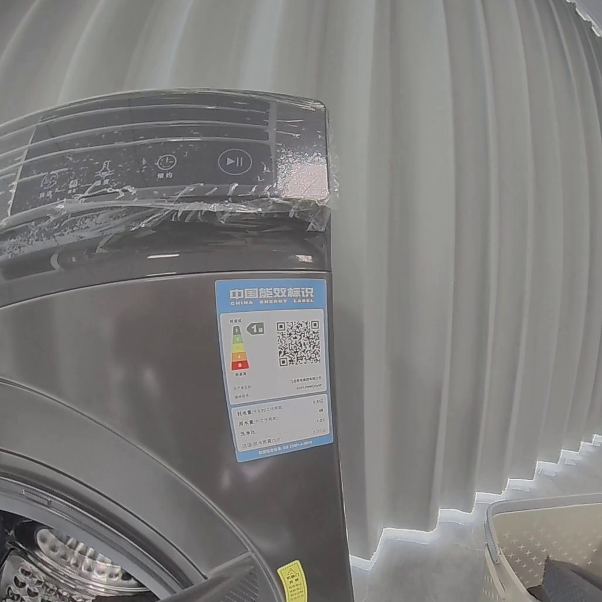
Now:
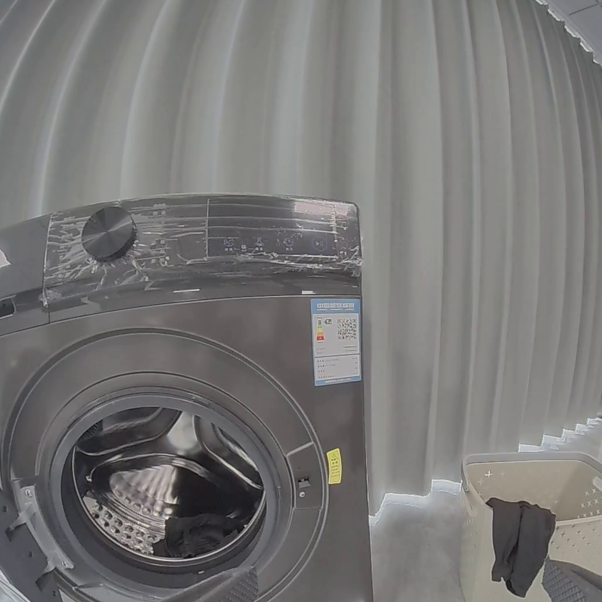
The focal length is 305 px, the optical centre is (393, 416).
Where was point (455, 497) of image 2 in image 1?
[466, 531]
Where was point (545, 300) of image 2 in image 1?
[567, 298]
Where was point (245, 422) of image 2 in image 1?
[122, 528]
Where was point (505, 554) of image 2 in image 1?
out of view
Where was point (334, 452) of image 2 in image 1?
[291, 567]
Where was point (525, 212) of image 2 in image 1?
[546, 195]
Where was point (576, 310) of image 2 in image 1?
[598, 310]
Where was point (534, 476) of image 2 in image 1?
[573, 523]
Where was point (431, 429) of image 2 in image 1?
[439, 455]
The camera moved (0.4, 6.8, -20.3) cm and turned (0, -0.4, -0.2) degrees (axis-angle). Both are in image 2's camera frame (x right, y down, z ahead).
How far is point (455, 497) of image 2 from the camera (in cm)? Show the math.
In image 1: (466, 531)
Lens distortion: too large to triangulate
Depth by eye ~ 118.5 cm
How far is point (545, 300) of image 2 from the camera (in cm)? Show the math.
In image 1: (567, 298)
Lens distortion: too large to triangulate
Depth by eye ~ 130.7 cm
